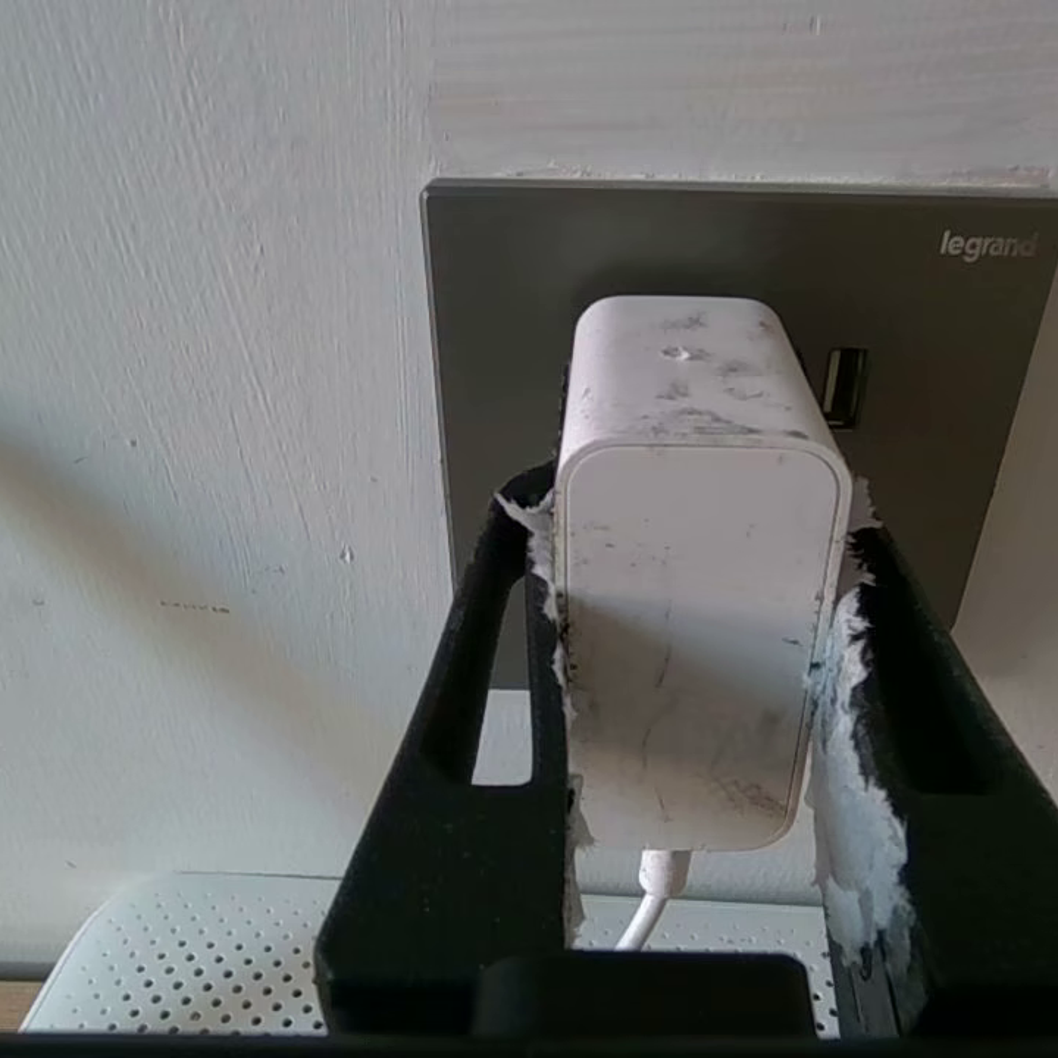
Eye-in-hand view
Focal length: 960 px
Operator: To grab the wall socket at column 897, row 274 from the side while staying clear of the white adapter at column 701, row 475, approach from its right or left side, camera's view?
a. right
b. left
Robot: a. right
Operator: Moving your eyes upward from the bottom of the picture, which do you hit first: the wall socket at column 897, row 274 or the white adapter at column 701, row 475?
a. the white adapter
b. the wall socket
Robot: a. the white adapter
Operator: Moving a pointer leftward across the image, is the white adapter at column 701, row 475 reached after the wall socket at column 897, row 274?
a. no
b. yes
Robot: b. yes
